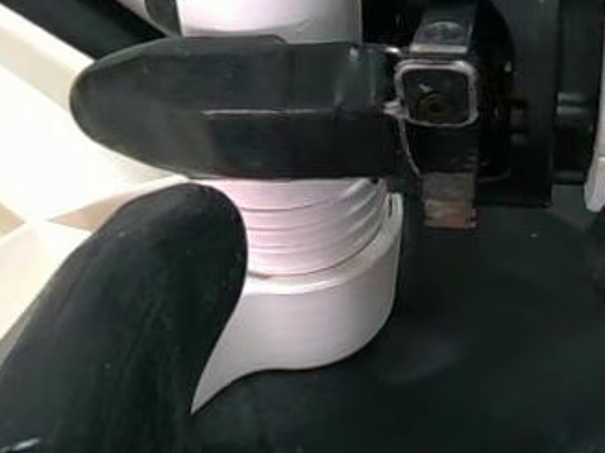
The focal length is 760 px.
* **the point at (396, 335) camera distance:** 207 mm.
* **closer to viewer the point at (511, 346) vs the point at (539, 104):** The point at (539, 104).
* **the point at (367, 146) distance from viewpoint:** 123 mm.
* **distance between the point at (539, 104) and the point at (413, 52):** 24 mm.
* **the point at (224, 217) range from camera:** 98 mm.
